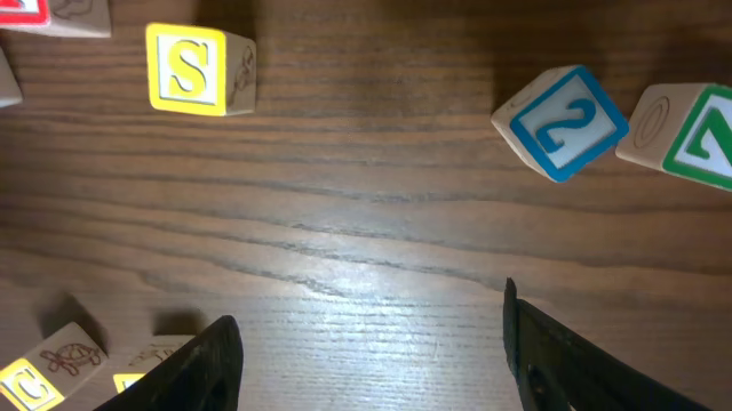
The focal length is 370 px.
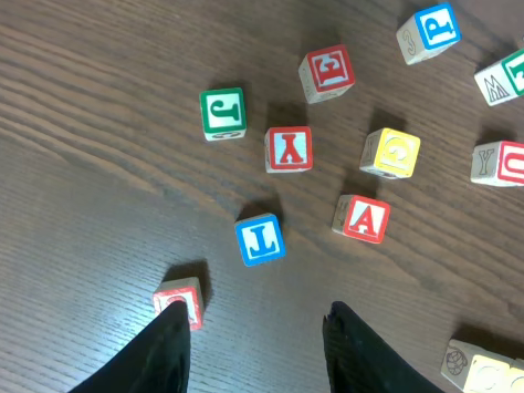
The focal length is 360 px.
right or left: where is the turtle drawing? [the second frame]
Right.
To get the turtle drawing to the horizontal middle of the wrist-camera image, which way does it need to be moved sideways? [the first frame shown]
Right.
